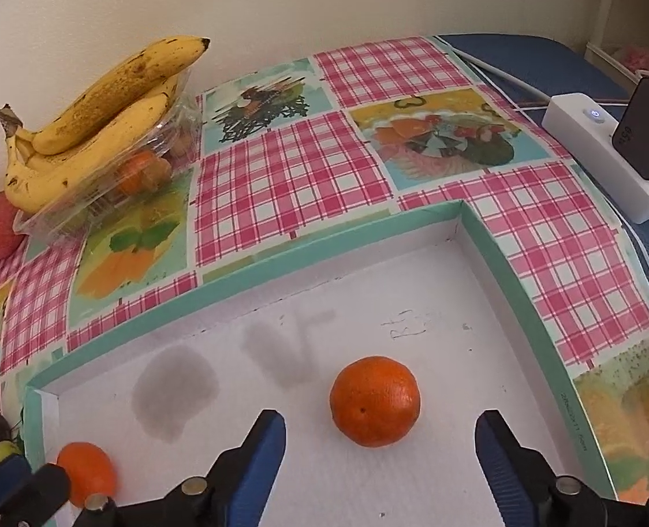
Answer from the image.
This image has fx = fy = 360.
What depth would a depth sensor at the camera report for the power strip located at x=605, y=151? 17.9 cm
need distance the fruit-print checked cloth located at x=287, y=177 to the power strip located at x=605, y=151 21.7 cm
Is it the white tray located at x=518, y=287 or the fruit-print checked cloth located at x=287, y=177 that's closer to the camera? The white tray
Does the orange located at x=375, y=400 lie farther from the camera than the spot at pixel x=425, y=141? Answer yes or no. No
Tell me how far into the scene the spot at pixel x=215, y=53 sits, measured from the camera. 32.0 cm
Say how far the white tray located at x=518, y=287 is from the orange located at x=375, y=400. 7.7 cm
